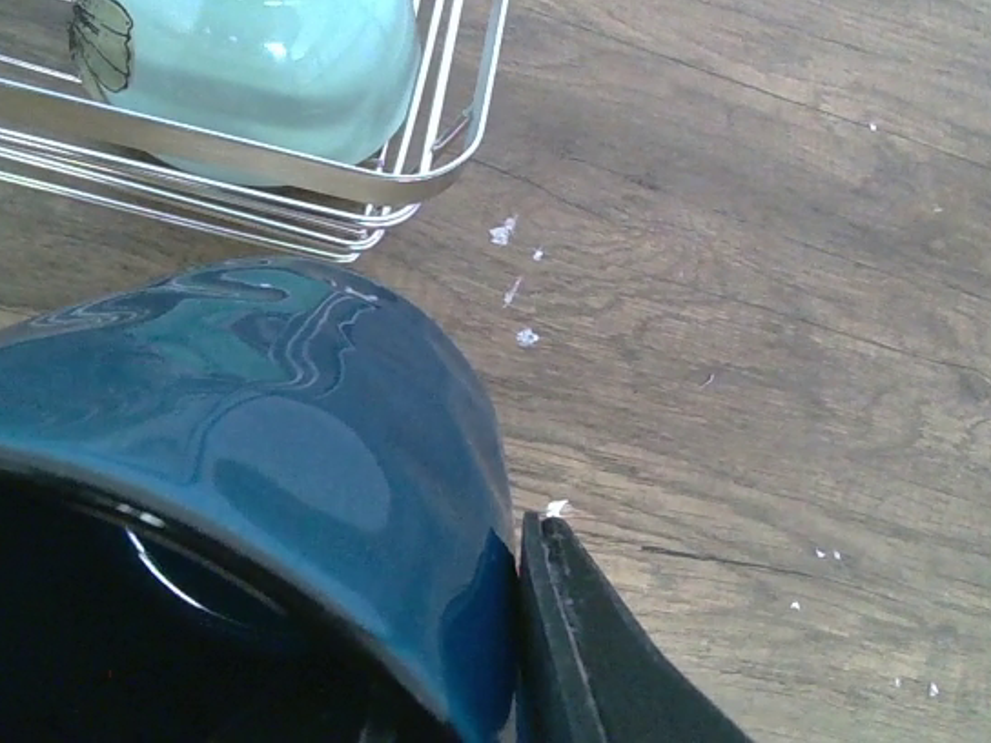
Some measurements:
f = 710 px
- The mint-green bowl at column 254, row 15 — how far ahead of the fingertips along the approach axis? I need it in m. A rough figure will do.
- 0.14 meters
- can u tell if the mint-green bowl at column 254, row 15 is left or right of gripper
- left
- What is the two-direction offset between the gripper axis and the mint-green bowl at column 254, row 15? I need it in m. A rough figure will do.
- 0.06 meters left / 0.06 meters up
